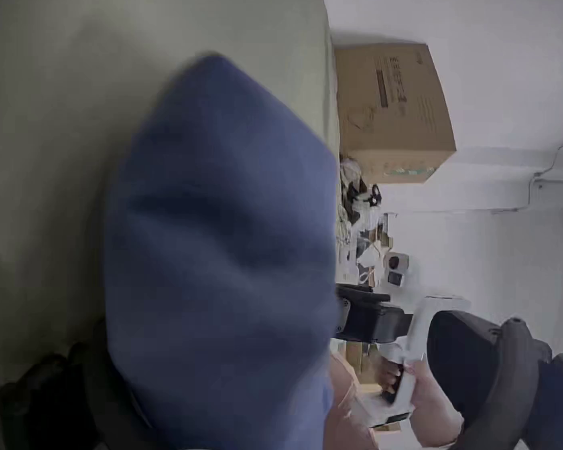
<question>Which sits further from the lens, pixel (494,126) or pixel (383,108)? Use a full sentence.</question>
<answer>Seen from the camera, of pixel (383,108) and pixel (494,126) the further one is pixel (494,126).</answer>
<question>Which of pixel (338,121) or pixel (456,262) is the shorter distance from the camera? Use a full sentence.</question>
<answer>Of pixel (338,121) and pixel (456,262), the camera is closer to pixel (338,121).</answer>
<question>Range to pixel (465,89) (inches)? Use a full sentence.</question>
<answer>The picture puts pixel (465,89) at a depth of 36.8 in.</answer>
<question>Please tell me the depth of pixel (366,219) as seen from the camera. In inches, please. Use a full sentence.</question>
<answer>From where the picture was taken, pixel (366,219) is about 33.9 in away.</answer>
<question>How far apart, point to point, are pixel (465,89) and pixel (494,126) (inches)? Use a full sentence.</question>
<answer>Going straight from pixel (465,89) to pixel (494,126) covers 27.4 in.</answer>
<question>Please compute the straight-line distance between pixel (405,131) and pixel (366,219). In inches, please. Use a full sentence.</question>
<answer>Pixel (405,131) and pixel (366,219) sit about 15.3 in from each other.</answer>
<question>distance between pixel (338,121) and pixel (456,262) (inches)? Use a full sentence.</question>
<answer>Measured point to point, pixel (338,121) and pixel (456,262) are 142.2 in apart.</answer>
